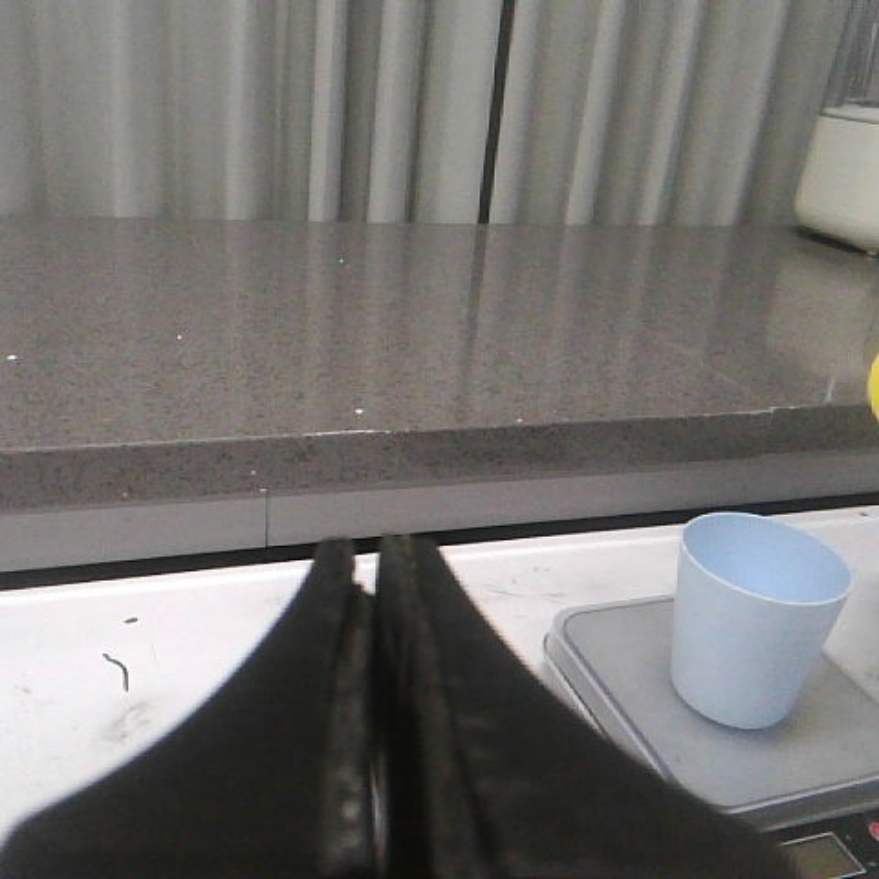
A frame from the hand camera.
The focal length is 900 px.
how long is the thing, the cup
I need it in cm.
10.3
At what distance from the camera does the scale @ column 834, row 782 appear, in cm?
41.0
